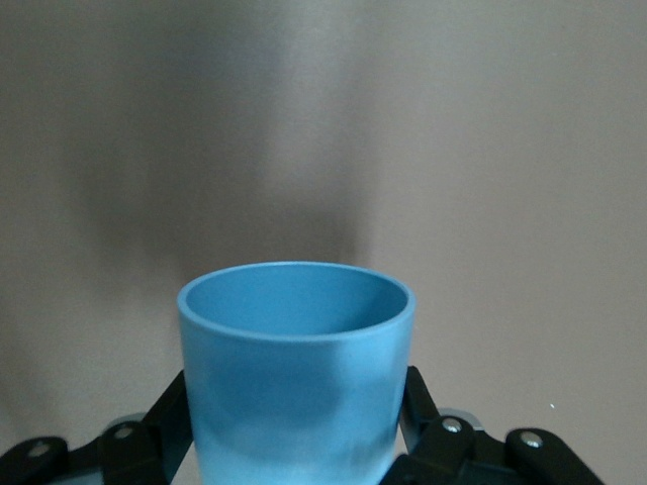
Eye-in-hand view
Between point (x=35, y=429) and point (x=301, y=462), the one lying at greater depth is point (x=35, y=429).
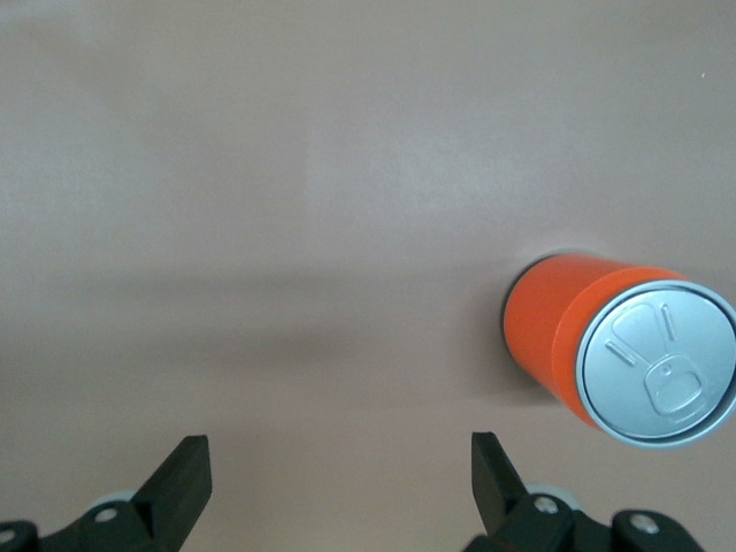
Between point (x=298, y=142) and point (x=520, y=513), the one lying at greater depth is point (x=298, y=142).
